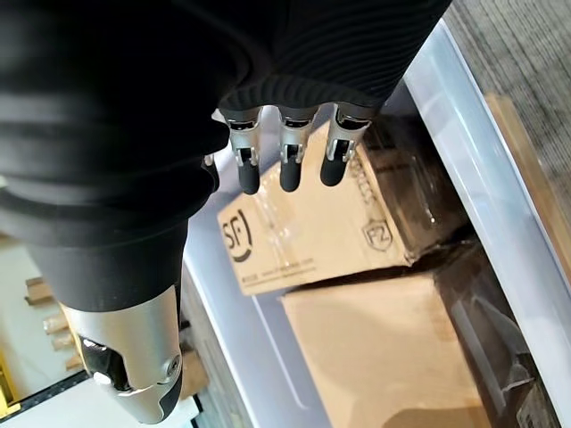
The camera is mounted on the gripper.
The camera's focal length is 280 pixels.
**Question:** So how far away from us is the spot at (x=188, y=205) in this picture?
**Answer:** approximately 0.063 m

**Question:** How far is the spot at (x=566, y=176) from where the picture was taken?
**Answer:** approximately 0.442 m

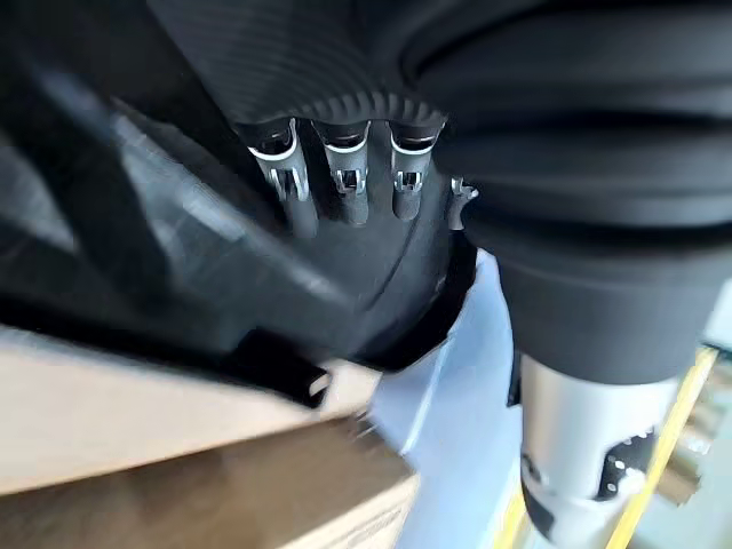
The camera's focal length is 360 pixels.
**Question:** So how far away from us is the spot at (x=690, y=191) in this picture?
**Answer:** approximately 0.046 m

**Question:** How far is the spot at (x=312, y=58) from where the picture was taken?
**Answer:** approximately 0.063 m

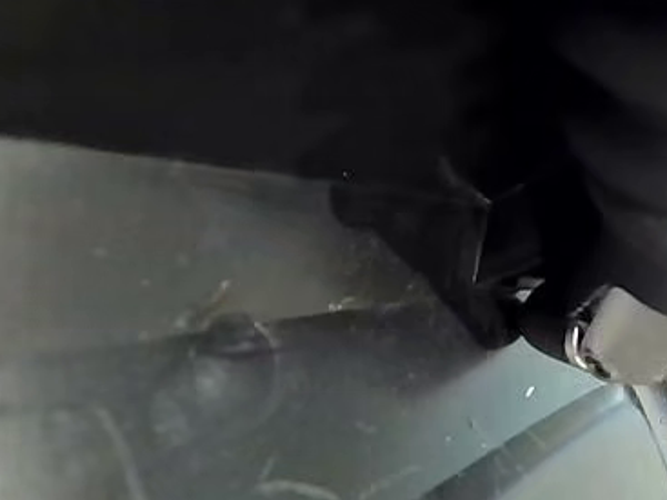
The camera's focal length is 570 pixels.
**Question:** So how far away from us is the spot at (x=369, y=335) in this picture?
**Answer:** approximately 0.080 m

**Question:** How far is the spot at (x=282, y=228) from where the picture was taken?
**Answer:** approximately 0.073 m

